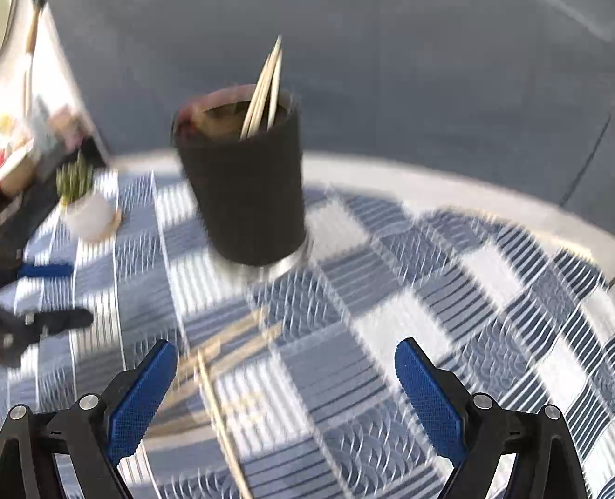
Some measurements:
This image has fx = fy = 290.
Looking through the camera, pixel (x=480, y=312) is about 10.1 inches away.
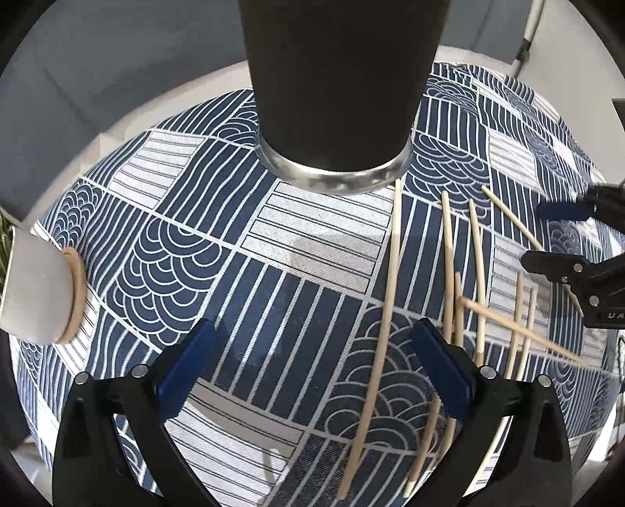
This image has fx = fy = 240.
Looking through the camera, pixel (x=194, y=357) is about 3.3 inches away.
